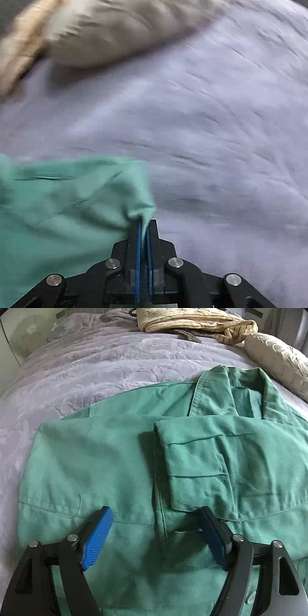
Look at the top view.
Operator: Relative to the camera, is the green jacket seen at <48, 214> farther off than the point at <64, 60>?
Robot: no
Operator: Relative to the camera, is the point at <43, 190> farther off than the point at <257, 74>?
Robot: yes
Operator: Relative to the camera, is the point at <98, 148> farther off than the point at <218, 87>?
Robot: yes
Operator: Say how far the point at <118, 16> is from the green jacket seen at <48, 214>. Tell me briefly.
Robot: Around 8.4 inches.
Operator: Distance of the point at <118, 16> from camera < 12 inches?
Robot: yes
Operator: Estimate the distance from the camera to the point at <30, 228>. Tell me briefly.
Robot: About 5.9 inches.
